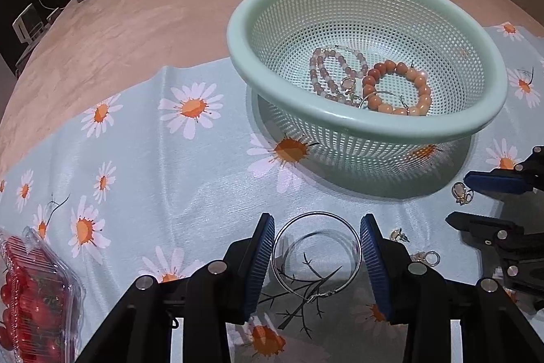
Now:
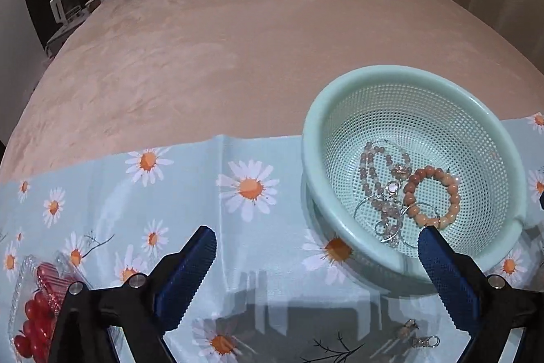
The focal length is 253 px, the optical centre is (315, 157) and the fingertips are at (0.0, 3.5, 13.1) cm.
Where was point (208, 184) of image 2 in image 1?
[151, 113]
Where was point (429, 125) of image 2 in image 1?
[385, 30]
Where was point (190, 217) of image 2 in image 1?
[135, 150]
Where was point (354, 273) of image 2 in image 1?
[314, 175]
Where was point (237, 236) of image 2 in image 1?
[178, 155]
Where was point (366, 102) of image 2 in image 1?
[306, 9]
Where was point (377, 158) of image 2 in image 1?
[328, 61]
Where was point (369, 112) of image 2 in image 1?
[315, 25]
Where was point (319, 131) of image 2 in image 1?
[246, 27]
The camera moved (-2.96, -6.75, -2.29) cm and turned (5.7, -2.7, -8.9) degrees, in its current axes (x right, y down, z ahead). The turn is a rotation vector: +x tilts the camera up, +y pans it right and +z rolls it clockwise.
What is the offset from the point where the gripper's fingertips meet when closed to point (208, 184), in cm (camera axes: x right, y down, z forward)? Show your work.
Same point in image 1: (151, 113)
Lens distortion: too large to triangulate
Depth by eye ≈ 22.4 cm
Right of the camera ≈ -10.2 cm
Down from the camera ≈ 2.5 cm
From the fingertips = (right, down, depth) - fingertips = (-10.2, 2.5, 22.4) - (0.0, 3.5, 13.1) = (-10.2, -1.0, 9.3) cm
Between the fingers? no
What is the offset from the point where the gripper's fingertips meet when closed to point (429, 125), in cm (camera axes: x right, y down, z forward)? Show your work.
Same point in image 1: (385, 30)
Lens distortion: too large to triangulate
Depth by eye ≈ 27.2 cm
Right of the camera ≈ 13.3 cm
Down from the camera ≈ -3.7 cm
From the fingertips = (right, down, depth) - fingertips = (13.3, -3.7, 27.2) - (0.0, 3.5, 13.1) = (13.3, -7.2, 14.1) cm
Between the fingers? no
